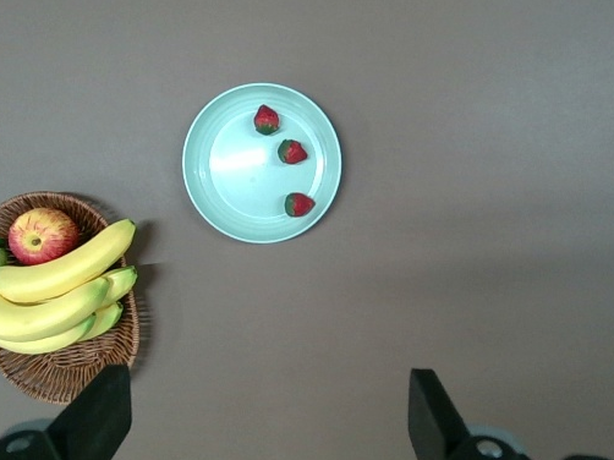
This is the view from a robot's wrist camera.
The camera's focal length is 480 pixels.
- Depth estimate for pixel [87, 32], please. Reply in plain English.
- Somewhere near 596 millimetres.
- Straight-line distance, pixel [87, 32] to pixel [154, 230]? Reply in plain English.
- That's roughly 270 millimetres.
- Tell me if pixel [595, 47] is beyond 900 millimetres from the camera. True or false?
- false
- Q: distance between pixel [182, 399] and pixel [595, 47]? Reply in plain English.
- About 706 millimetres.
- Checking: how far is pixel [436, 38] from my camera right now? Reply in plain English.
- Its depth is about 591 millimetres.
